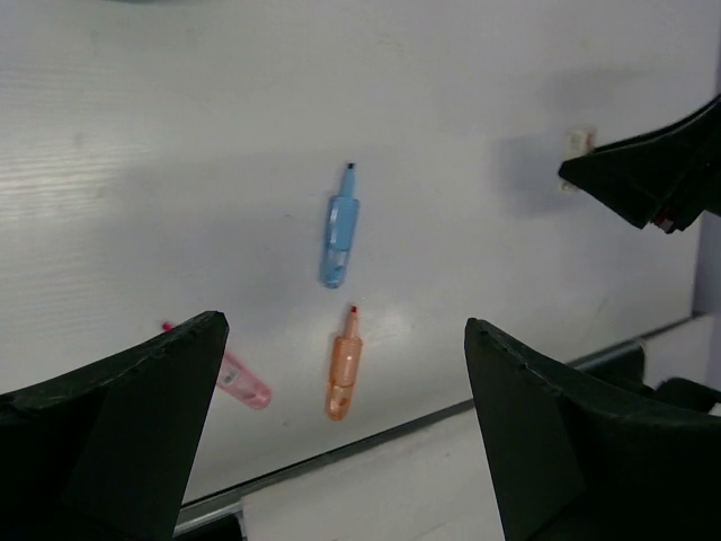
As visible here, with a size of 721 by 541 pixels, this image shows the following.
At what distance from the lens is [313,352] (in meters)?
0.419

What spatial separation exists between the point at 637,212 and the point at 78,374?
37.4 cm

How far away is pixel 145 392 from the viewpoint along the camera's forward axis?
3.80 inches

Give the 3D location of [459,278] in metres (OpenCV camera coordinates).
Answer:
(0.108, 0.005, 0.485)

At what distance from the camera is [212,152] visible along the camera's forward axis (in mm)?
347

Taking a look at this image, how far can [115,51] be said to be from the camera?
306 millimetres

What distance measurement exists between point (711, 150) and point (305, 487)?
43.5cm

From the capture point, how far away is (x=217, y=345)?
0.482 ft

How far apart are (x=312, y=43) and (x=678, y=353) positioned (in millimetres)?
731

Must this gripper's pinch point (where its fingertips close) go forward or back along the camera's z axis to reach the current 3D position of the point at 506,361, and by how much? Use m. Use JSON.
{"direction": "back", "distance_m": 0.042}

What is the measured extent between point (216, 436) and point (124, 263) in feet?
0.559

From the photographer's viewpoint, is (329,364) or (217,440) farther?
(329,364)

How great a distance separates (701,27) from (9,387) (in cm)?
88.4

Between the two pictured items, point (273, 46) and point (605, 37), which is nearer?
point (273, 46)

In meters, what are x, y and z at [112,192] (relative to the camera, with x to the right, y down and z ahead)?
(-0.181, -0.060, 0.320)

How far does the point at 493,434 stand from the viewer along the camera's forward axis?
0.382 ft

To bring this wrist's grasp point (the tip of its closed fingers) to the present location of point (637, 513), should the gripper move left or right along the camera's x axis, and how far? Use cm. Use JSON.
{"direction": "right", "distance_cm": 4.5}

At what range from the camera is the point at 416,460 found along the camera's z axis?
0.496m

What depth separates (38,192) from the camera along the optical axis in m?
0.300

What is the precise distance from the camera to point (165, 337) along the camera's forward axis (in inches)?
4.61

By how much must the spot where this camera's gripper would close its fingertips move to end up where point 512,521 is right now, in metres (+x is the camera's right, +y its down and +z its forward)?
(0.042, 0.042, -0.046)

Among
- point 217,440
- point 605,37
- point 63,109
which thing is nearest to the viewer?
point 63,109

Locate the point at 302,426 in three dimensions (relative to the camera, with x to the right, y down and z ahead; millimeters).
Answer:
(-56, 147, 428)

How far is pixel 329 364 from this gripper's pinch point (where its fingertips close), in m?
0.289

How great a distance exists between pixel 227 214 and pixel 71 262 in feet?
0.380

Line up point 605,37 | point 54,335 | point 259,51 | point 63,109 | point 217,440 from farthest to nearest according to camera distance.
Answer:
point 605,37 > point 217,440 > point 259,51 > point 54,335 > point 63,109
